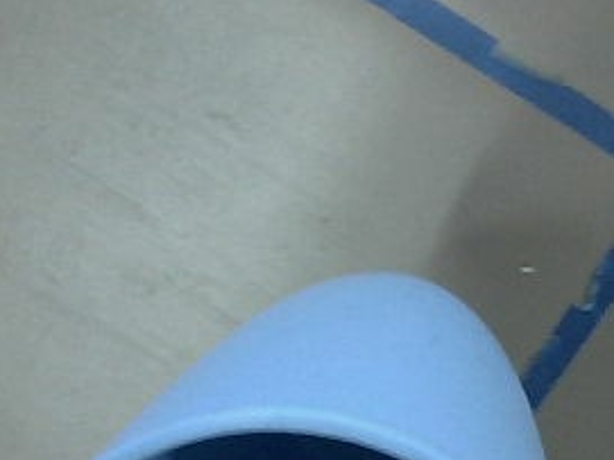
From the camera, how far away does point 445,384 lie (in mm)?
163

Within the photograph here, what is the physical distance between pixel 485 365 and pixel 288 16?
0.138m

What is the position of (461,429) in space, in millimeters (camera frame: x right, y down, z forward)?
(22, 28, 146)

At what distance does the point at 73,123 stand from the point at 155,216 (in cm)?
3.5

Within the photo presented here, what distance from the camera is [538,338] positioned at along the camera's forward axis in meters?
0.300

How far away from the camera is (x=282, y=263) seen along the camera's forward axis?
0.312 metres

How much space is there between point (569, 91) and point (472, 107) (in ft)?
0.090

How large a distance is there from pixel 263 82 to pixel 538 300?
10.0 cm

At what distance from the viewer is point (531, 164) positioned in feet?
0.956

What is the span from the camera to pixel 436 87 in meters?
0.293

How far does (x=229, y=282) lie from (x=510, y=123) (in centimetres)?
9.5

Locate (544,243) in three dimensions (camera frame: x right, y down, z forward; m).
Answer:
(0.068, 0.004, 0.295)

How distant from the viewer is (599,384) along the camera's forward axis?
0.298 m

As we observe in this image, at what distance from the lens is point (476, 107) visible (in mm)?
292

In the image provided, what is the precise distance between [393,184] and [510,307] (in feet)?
0.161

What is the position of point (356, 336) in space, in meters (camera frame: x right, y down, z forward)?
(0.008, 0.018, 0.176)

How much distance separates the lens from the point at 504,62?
288mm

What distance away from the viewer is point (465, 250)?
0.984 ft
